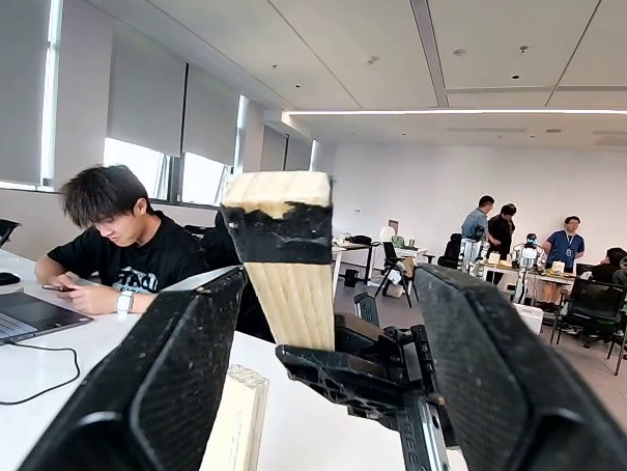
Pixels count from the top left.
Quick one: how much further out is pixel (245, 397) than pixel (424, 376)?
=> 34 mm
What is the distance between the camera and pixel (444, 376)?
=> 76 mm
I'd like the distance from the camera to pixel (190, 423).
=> 63 mm
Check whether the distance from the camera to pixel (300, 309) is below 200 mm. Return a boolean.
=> True
